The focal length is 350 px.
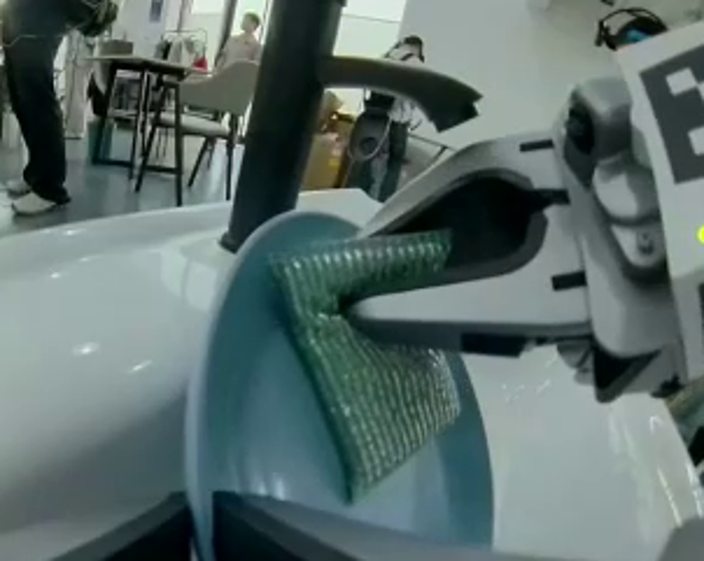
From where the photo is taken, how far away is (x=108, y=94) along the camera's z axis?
1.785 meters

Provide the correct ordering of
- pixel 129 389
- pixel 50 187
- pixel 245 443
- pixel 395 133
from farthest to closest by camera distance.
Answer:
pixel 395 133, pixel 50 187, pixel 245 443, pixel 129 389

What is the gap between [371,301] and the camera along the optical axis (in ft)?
0.531

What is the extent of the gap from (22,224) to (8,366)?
58.18 inches

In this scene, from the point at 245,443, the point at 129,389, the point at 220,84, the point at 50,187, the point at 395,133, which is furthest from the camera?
the point at 395,133

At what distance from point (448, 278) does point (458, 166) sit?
0.058 m

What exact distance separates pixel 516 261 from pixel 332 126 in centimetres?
388.4

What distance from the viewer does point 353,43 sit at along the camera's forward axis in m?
4.007

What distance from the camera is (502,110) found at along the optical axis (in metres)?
3.406

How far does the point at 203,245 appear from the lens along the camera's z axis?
0.203 metres

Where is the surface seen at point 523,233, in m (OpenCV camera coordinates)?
(0.082, -0.022, 0.177)

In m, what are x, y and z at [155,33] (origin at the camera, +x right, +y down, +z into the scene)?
(-2.669, -4.062, 4.396)

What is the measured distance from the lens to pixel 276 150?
0.190 metres

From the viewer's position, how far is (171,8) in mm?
4248

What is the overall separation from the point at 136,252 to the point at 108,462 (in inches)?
4.73

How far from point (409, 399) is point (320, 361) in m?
0.057

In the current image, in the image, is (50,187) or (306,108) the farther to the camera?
(50,187)

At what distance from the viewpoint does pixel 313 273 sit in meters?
0.161

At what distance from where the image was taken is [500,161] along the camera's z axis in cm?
16.7

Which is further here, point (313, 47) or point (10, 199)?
point (10, 199)

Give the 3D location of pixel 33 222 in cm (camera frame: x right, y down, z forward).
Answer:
(-124.8, -28.9, 102.4)

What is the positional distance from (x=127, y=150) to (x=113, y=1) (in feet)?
4.792

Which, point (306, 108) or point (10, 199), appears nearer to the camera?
point (306, 108)
